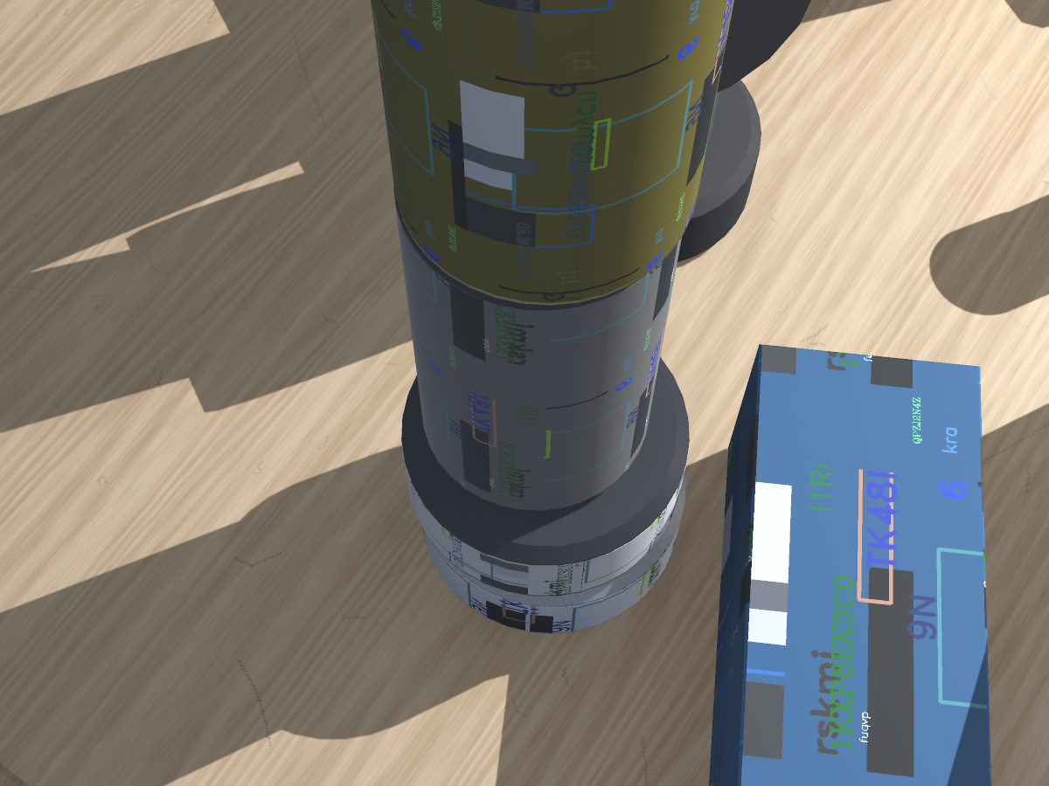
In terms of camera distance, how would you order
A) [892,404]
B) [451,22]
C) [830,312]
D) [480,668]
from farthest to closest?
[830,312] > [480,668] > [892,404] > [451,22]

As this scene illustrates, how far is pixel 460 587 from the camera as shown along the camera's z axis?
473 mm

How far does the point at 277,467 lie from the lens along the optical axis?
1.670ft

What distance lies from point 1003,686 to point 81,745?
0.290 metres

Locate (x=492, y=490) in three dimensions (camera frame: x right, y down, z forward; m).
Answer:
(-0.009, 0.027, 0.415)

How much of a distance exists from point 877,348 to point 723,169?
0.084 metres

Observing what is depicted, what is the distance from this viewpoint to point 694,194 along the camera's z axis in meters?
0.312

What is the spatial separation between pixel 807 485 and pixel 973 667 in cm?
6.6

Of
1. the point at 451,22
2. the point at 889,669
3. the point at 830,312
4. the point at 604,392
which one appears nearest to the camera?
the point at 451,22

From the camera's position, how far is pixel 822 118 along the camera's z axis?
57.6 cm

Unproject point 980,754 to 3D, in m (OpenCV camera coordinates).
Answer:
(0.119, 0.095, 0.392)

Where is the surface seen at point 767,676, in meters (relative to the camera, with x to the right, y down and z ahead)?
(0.065, 0.076, 0.401)

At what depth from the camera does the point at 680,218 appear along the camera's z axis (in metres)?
0.309

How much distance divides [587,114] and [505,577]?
20.9cm

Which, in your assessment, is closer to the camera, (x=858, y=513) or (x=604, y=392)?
(x=604, y=392)

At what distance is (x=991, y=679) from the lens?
0.477m

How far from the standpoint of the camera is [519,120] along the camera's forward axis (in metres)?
0.257

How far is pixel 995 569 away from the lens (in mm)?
494

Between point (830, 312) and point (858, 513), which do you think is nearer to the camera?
point (858, 513)

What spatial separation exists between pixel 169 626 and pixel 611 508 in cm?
15.6

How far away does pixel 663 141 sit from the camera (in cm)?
27.3

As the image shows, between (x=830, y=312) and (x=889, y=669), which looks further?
(x=830, y=312)

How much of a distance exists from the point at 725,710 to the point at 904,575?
2.58 inches
